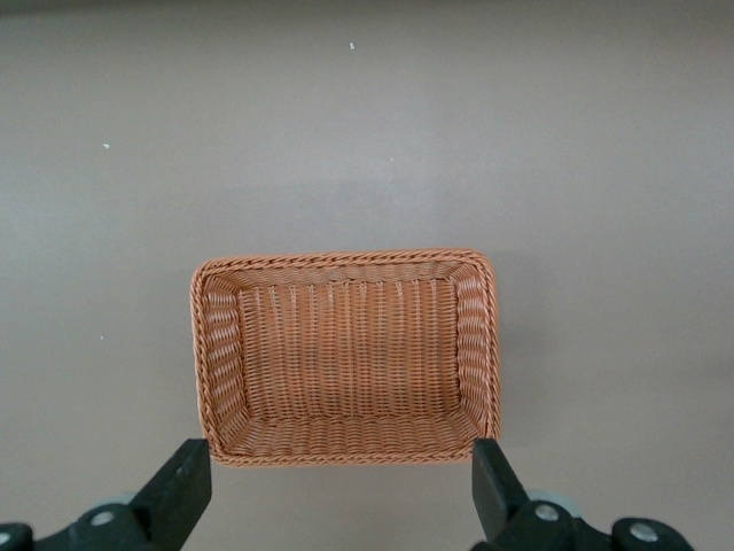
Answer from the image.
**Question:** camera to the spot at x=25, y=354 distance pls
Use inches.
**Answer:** 22.6

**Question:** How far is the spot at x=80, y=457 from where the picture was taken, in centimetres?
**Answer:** 58.1

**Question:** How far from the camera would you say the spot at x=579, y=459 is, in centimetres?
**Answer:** 56.4

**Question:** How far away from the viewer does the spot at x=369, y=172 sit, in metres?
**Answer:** 0.547

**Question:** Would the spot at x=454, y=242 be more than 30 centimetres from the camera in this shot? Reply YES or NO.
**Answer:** YES

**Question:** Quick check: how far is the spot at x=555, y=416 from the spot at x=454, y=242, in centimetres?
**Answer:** 25.5

